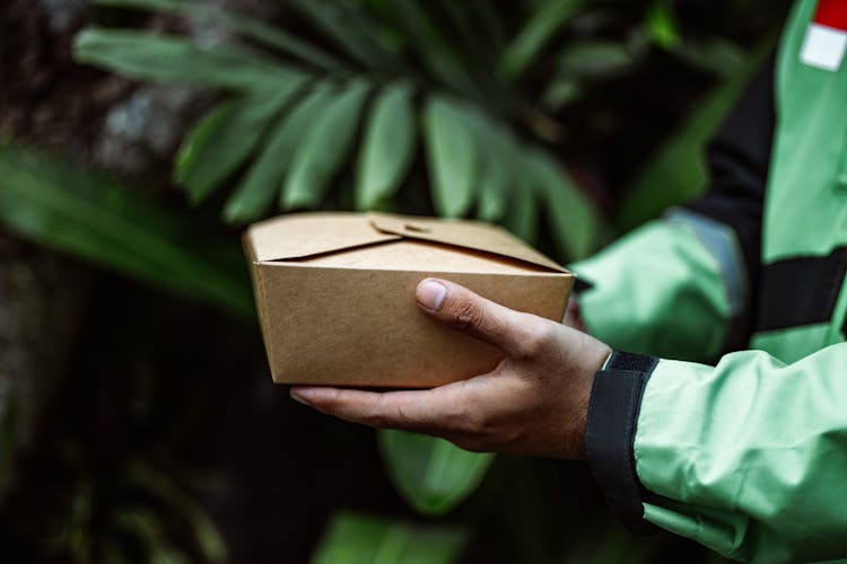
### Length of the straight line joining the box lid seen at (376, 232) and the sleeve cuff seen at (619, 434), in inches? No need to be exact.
approx. 7 inches

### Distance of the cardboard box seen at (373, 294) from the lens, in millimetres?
approx. 590 millimetres

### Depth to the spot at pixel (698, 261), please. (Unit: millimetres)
approx. 757 millimetres

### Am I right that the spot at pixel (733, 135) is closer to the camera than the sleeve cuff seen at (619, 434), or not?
no

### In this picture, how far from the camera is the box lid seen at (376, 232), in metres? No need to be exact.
approx. 0.64 metres

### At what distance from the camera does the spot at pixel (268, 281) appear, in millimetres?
approx. 581 millimetres

